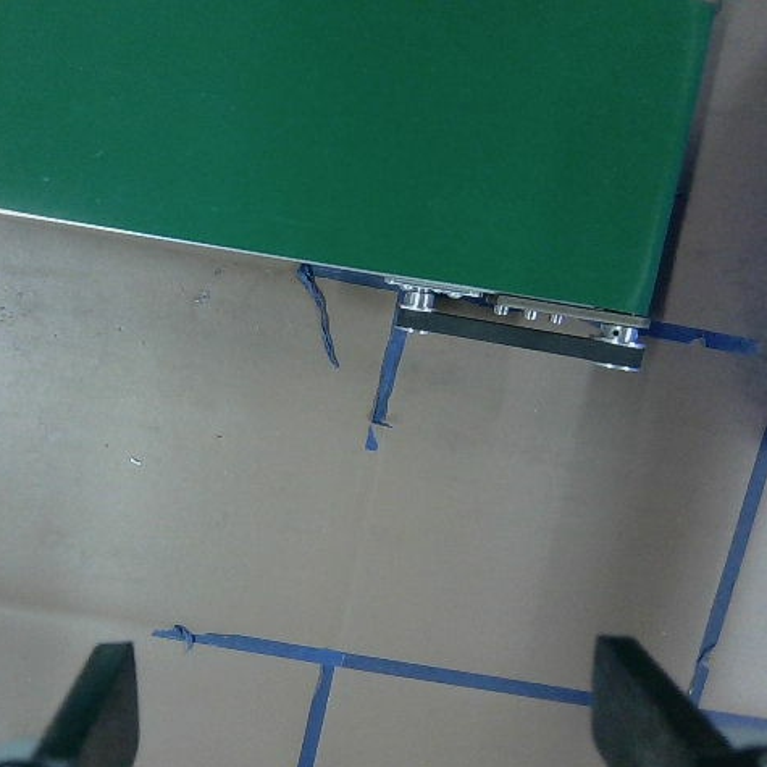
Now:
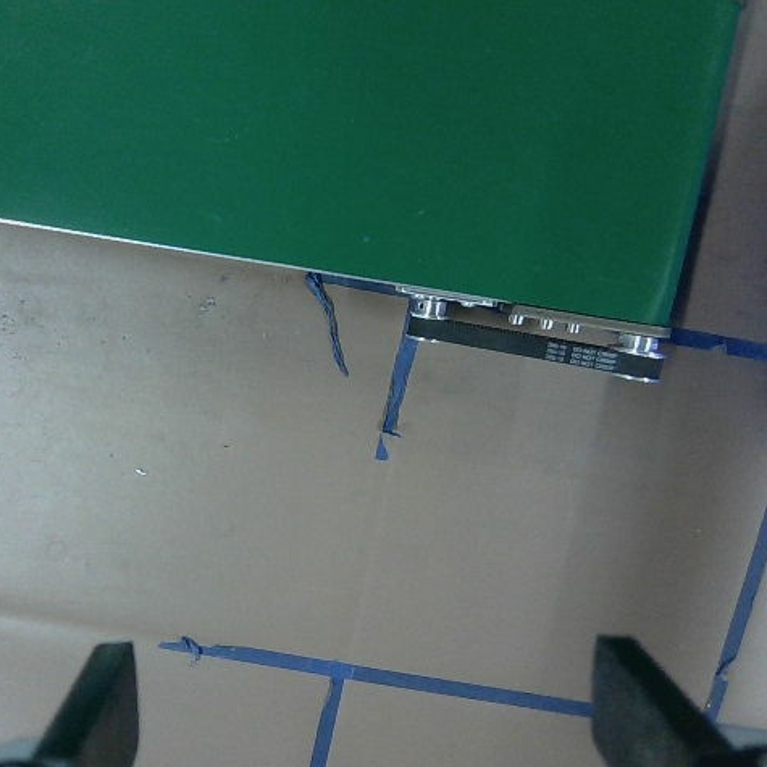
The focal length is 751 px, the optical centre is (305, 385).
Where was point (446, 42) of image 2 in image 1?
[434, 42]
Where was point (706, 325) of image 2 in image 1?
[685, 318]
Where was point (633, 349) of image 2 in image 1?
[614, 339]
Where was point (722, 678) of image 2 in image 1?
[703, 665]
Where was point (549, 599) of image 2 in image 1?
[535, 587]
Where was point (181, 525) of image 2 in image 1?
[175, 514]
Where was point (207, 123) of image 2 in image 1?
[203, 118]
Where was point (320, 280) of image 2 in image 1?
[312, 273]
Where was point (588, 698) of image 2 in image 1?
[578, 688]
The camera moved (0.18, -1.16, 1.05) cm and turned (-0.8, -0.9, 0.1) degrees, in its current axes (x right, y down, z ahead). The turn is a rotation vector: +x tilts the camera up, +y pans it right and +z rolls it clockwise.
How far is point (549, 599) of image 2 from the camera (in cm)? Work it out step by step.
In image 1: (535, 587)
Lens distortion: small
Corrected for the turn = (535, 587) rotated by (0.8, 0.9, -0.1) degrees = (547, 576)
Shift in y = 576 - 599 = -23 px
Pixels from centre = 576 - 385 = 191 px
Depth = (focal length × move down - pixels from centre × move ahead) / shift = (751 × (-1.16) - 191 × 1.05) / (-23) = (-871.16 - 200.55) / (-23) = -1071.71 / (-23) = 46.6 cm
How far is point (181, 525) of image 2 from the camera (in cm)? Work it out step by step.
In image 1: (175, 514)
Lens distortion: small
Corrected for the turn = (175, 514) rotated by (0.8, 0.9, -0.1) degrees = (188, 503)
Shift in y = 503 - 525 = -22 px
Pixels from centre = 503 - 385 = 118 px
Depth = (focal length × move down - pixels from centre × move ahead) / shift = (751 × (-1.16) - 118 × 1.05) / (-22) = (-871.16 - 123.9) / (-22) = -995.06 / (-22) = 45.2 cm
